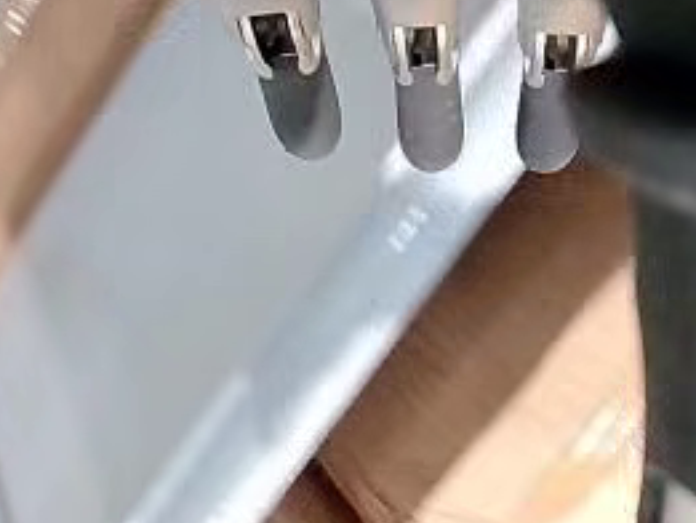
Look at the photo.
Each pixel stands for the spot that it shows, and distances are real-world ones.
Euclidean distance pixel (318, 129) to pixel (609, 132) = 10.7 centimeters
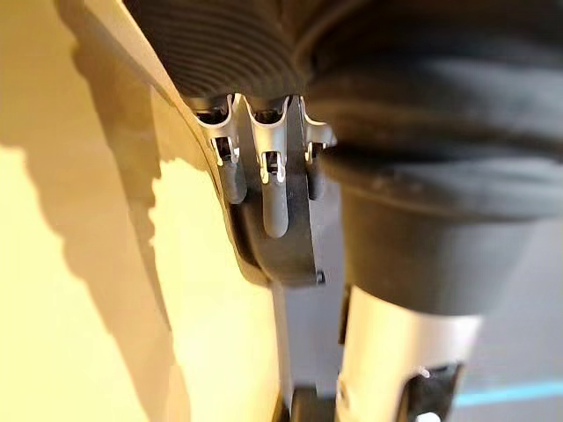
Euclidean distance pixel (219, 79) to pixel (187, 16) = 2.0 centimeters
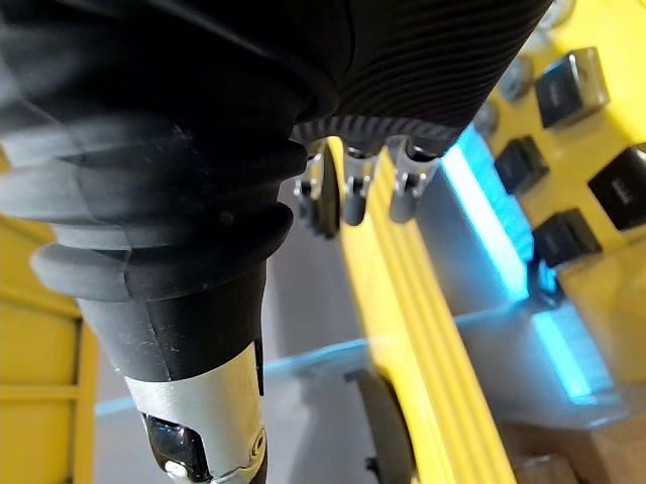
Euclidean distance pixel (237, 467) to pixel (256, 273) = 7.2 centimeters
